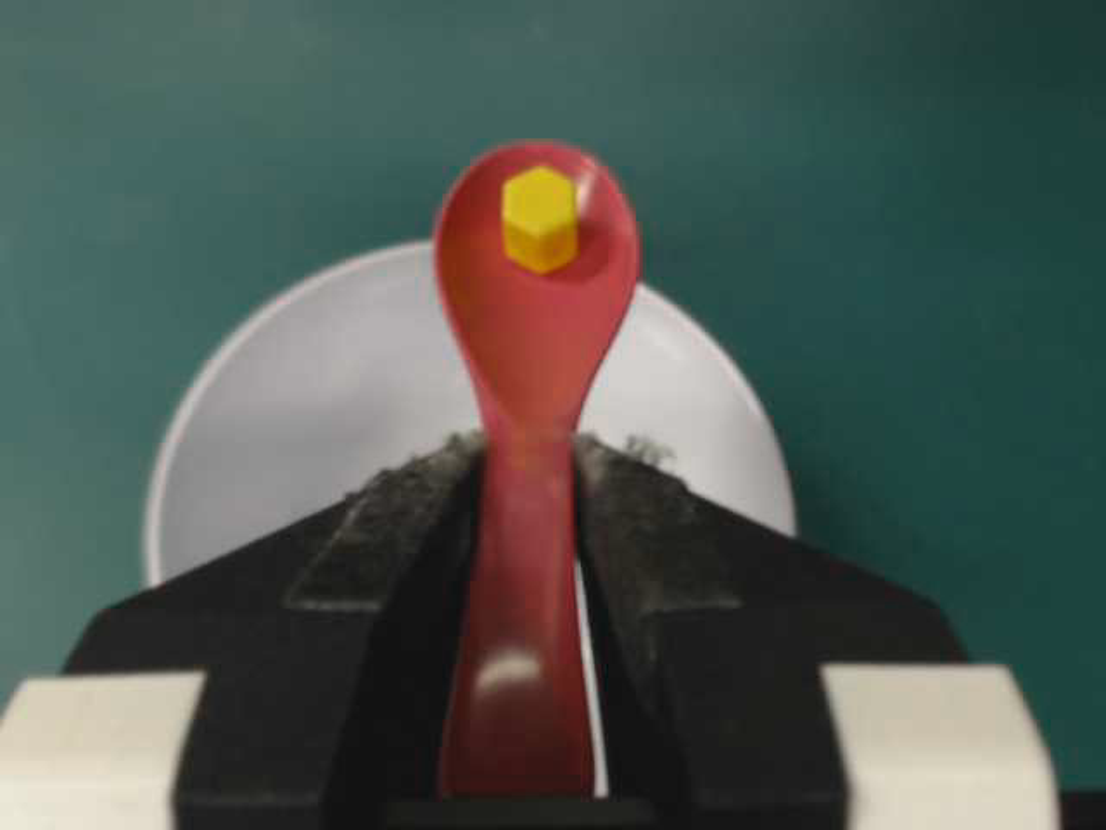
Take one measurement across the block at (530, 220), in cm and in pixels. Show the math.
Real size: about 1.2 cm
Opposite edges: (502, 220), (579, 220)
Size in the image = 579 - 502 = 77 px
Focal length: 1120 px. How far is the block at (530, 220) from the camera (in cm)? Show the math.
Depth = focal length * real size / size in the image = 1120 * 1.2 / 77 = 17.5 cm
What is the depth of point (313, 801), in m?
0.07
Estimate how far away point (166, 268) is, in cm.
37.3
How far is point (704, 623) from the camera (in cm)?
8.7
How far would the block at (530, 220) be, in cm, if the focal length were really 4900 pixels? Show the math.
Depth = focal length * real size / size in the image = 4900 * 1.2 / 77 = 76.4 cm
